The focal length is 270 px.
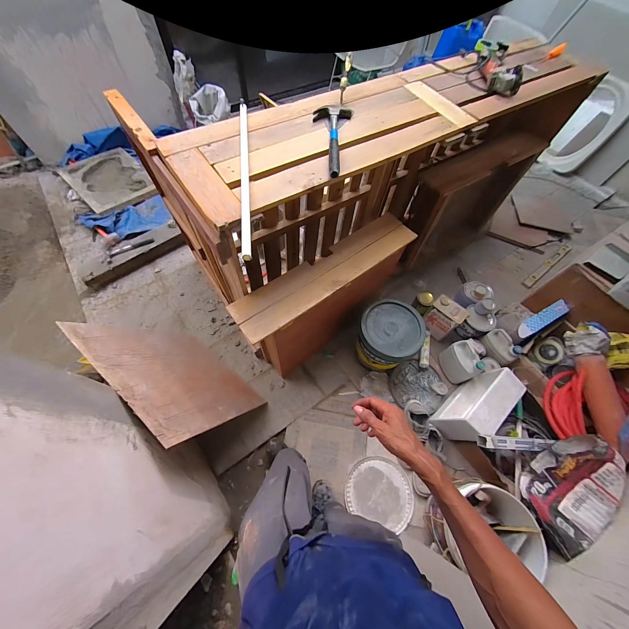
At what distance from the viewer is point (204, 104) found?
6.653 ft

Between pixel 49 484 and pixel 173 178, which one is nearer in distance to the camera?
pixel 49 484

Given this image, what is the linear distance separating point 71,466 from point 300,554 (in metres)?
0.450

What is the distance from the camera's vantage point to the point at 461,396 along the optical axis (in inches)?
53.31

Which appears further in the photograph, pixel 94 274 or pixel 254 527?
pixel 94 274

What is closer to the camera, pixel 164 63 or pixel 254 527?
pixel 254 527

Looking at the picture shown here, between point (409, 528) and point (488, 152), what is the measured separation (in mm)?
1833

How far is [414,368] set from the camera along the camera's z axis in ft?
4.792

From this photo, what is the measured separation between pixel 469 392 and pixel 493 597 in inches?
47.07

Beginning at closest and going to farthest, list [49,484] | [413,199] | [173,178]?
[49,484] → [173,178] → [413,199]

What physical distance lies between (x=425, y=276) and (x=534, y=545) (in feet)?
4.337

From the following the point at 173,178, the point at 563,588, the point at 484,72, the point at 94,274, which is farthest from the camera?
the point at 94,274

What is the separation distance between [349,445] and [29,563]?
1116 mm

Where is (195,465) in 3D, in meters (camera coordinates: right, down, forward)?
(-0.479, 0.610, 1.082)

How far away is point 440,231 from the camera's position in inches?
68.42

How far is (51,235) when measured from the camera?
1822mm

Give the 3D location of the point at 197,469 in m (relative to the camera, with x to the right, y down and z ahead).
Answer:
(-0.465, 0.617, 1.063)

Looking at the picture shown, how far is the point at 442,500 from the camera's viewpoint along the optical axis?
374mm

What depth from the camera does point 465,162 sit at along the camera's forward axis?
4.541 feet

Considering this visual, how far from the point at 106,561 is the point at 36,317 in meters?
1.651

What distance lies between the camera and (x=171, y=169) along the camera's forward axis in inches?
30.00

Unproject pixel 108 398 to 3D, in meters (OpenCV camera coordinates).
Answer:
(-0.576, 0.235, 0.749)

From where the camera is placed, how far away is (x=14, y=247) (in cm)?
172.7
